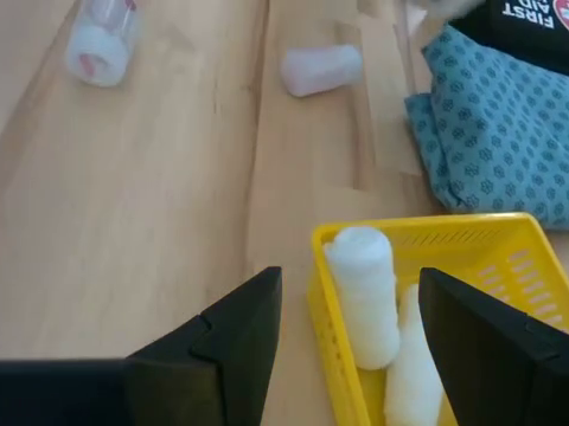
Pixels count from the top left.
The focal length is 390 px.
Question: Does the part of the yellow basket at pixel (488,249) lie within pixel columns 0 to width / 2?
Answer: no

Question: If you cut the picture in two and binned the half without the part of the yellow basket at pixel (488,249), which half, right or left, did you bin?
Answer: left

